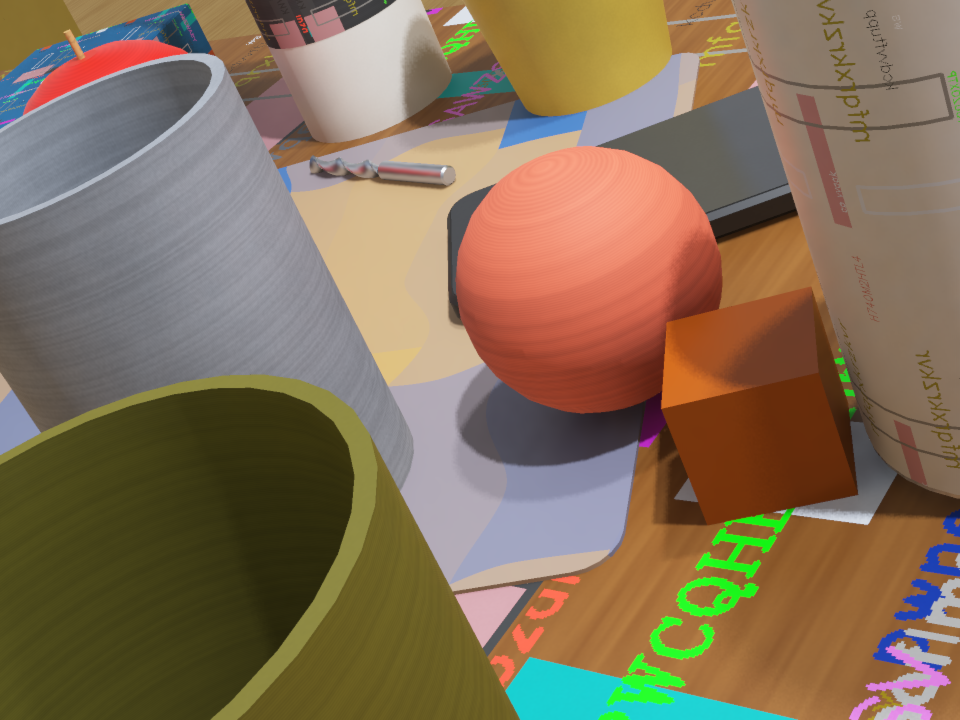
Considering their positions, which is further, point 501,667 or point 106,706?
point 501,667

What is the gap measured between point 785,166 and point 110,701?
0.14m

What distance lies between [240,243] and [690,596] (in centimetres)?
11.5

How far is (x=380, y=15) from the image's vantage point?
0.53 m

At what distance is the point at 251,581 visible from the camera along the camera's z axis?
0.23m

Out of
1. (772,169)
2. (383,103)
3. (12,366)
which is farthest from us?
(383,103)

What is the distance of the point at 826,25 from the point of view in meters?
0.22

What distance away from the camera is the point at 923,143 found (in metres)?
0.23

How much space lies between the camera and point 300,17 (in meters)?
0.53

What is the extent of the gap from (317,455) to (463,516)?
12.4cm

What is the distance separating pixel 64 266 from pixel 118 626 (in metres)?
0.09

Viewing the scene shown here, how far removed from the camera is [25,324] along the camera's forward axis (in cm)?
29.6

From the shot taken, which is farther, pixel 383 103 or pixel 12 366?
pixel 383 103

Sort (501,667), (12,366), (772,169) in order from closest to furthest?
(501,667)
(12,366)
(772,169)

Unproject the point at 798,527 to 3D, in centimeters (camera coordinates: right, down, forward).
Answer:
(6.1, 3.2, 28.4)

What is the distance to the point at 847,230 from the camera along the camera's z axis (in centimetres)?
24.5

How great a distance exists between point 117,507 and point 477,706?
2.80 inches

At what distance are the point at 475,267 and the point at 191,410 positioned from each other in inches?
4.40

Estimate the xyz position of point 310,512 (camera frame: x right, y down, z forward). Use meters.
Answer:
(-0.025, 0.023, 0.218)

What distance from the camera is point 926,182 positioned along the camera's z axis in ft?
0.75

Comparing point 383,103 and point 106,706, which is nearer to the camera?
point 106,706

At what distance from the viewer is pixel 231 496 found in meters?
0.22

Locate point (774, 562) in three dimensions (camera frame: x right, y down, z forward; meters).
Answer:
(0.056, 0.038, 0.278)
